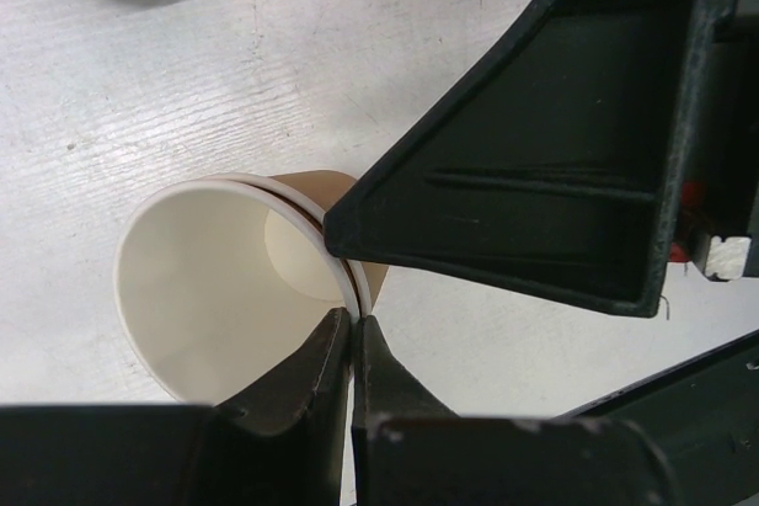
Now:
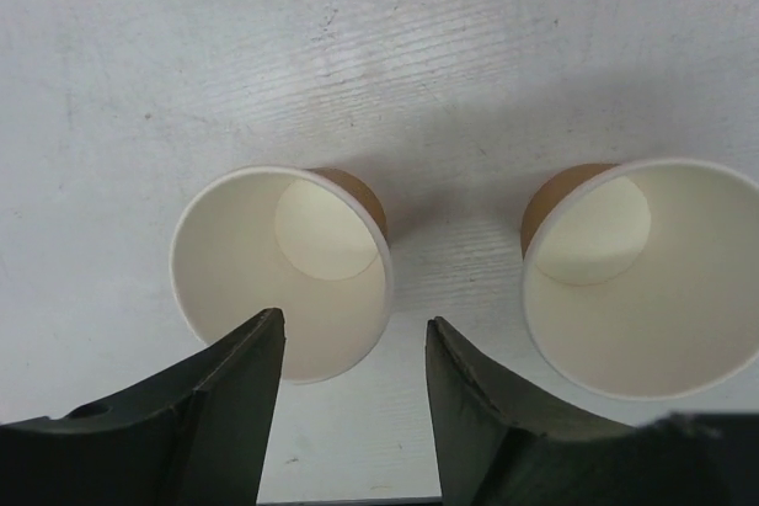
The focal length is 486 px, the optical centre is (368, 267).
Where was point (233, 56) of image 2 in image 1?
[164, 80]
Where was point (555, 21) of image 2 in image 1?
[439, 39]
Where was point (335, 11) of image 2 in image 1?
[261, 37]
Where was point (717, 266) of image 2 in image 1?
hidden
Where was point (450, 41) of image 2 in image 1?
[363, 58]
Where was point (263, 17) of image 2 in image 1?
[193, 44]
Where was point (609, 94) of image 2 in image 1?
hidden
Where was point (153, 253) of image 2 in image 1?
[84, 294]
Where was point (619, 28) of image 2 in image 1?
[484, 43]
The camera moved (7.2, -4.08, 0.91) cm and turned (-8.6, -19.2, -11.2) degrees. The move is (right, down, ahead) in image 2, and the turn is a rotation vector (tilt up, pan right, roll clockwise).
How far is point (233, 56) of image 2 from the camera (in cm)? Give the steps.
Match in image 1: (164, 80)
Lens distortion: small
Corrected for the turn = (164, 80) rotated by (8.6, 19.2, 11.2) degrees = (375, -15)
Parallax in x = 375 - 233 = 142 px
Pixels from centre = 375 - 368 = 7 px
Depth = (focal length × move right - pixels from centre × move ahead) / parallax = (486 × 7.2 - 7 × 0.91) / 142 = (3499.2 - 6.37) / 142 = 3492.83 / 142 = 24.6 cm
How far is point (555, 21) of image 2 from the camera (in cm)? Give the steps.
Match in image 1: (439, 39)
Lens distortion: small
Corrected for the turn = (439, 39) rotated by (8.6, 19.2, 11.2) degrees = (702, -58)
Parallax in x = 702 - 555 = 147 px
Pixels from centre = 702 - 368 = 334 px
Depth = (focal length × move right - pixels from centre × move ahead) / parallax = (486 × 7.2 - 334 × 0.91) / 147 = (3499.2 - 303.94) / 147 = 3195.26 / 147 = 21.7 cm
